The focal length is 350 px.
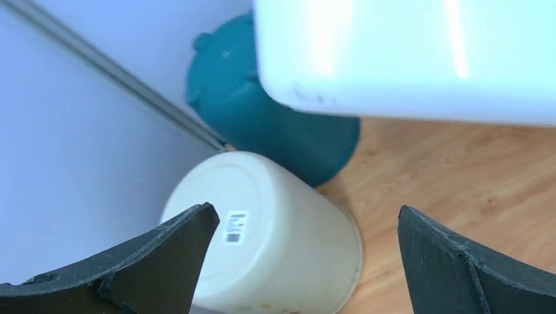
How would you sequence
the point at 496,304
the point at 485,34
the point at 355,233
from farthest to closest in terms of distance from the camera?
the point at 355,233
the point at 485,34
the point at 496,304

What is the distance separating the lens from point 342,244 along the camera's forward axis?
52.3cm

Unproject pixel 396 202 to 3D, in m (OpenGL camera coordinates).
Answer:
(0.202, -0.078, -0.583)

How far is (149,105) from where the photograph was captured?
0.75 metres

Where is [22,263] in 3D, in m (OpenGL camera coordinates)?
(-0.269, -0.113, -0.385)

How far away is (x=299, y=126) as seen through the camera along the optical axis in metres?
0.56

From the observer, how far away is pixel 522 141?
51.7 cm

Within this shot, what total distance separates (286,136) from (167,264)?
0.47 m

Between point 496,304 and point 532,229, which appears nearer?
point 496,304

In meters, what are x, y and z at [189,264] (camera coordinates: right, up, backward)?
(-0.031, -0.038, -0.125)

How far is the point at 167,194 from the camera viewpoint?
0.65 meters

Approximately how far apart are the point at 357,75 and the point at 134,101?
0.64 meters

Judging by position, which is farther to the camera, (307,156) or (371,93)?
(307,156)

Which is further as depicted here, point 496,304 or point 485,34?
point 485,34

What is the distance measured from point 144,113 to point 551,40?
694 mm

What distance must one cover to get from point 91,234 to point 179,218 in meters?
0.42

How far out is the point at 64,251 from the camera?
16.94 inches

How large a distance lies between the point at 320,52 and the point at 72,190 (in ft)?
1.44

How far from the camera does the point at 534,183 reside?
0.48m

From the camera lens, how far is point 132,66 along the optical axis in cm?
71.1

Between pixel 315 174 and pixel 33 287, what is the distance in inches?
23.82

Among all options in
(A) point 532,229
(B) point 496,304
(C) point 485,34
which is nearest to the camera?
(B) point 496,304

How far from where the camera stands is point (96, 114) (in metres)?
0.61
